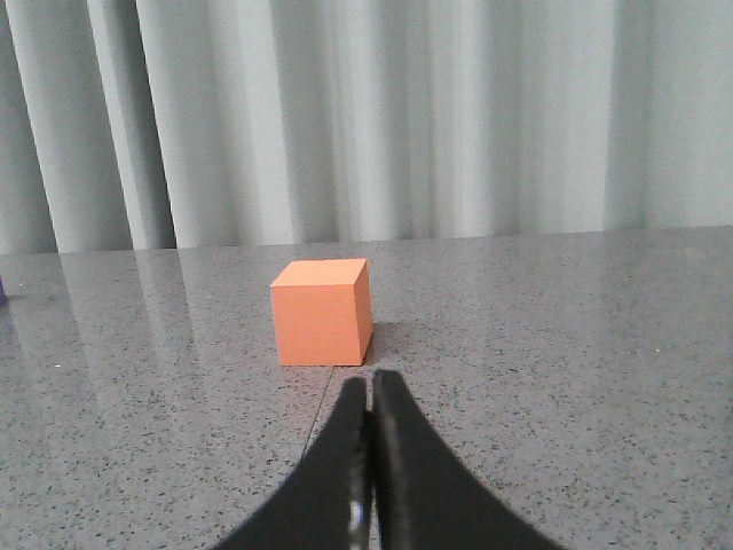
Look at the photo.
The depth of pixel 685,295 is 49 centimeters.
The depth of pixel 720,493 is 26 centimeters.
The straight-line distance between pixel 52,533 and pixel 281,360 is 18 centimeters.
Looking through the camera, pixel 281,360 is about 41 centimeters away.
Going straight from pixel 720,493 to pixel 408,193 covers 53 centimeters.
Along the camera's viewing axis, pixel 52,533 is 26 centimeters out.
